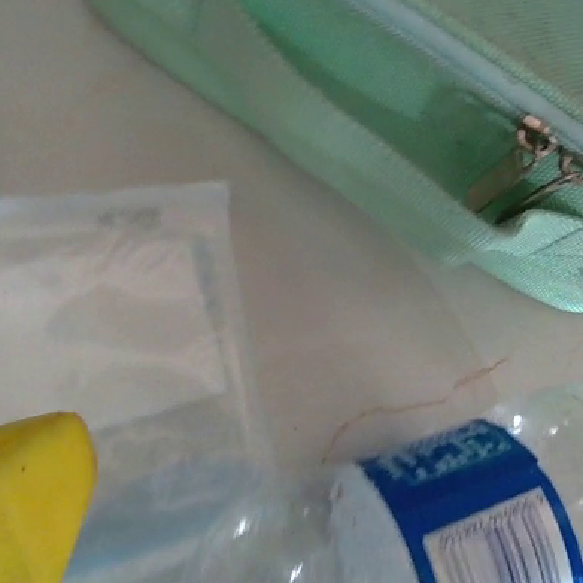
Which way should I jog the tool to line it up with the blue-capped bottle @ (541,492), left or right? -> right
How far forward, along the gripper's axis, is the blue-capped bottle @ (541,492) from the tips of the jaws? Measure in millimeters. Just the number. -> 28
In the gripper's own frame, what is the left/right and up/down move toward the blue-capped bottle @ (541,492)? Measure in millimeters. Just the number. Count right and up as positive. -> (38, -46)
